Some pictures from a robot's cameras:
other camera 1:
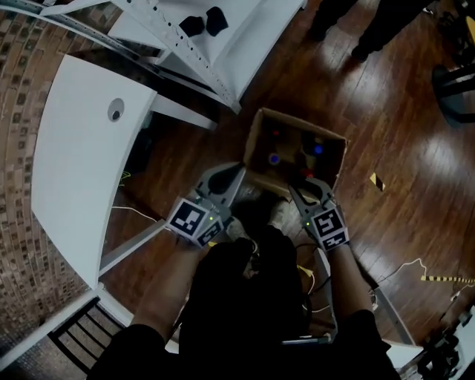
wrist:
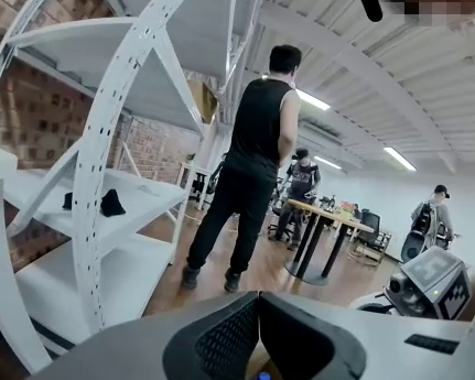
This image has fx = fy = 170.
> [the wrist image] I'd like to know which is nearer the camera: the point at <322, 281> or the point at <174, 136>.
The point at <322, 281>
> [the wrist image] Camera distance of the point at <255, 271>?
About 1.47 meters
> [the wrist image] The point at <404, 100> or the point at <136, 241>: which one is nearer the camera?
The point at <136, 241>
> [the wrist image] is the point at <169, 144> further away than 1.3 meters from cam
Yep
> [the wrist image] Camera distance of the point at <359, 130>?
About 3.39 meters
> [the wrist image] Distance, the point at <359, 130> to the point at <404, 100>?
About 1.77 meters
